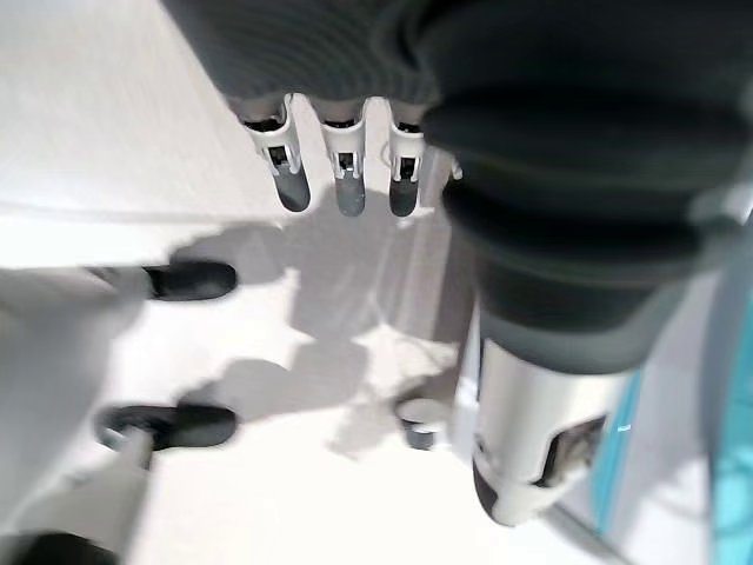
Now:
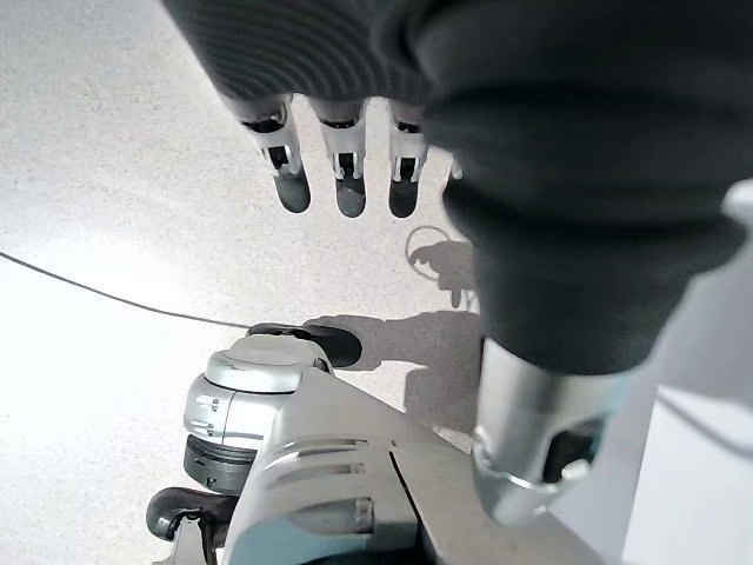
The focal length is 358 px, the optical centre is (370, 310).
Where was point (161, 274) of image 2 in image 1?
[55, 187]
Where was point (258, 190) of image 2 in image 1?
[138, 68]
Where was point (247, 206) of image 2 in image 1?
[131, 91]
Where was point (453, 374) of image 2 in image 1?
[401, 253]
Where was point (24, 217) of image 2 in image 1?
out of view
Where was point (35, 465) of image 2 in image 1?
out of view
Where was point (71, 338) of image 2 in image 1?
out of view
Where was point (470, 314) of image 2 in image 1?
hidden
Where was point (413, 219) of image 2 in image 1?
hidden
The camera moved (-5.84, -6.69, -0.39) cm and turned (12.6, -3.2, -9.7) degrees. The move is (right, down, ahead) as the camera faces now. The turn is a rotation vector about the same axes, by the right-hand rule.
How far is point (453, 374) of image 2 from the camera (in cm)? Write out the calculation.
In image 1: (401, 253)
Lens distortion: small
With the camera's turn undone = (401, 253) rotated by (-12.6, 3.2, 9.7) degrees = (423, 339)
Shift in y = 339 - 374 = -35 px
Pixels from centre = 339 - 310 = 29 px
Depth = (focal length × move down - pixels from centre × move ahead) / shift = (358 × (-6.69) - 29 × (-0.39)) / (-35) = (-2395.02 - (-11.31)) / (-35) = -2383.71 / (-35) = 68.1 cm
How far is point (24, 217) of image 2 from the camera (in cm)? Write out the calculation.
In image 1: out of view, so can't triangulate
Depth by eye ≈ 53.2 cm
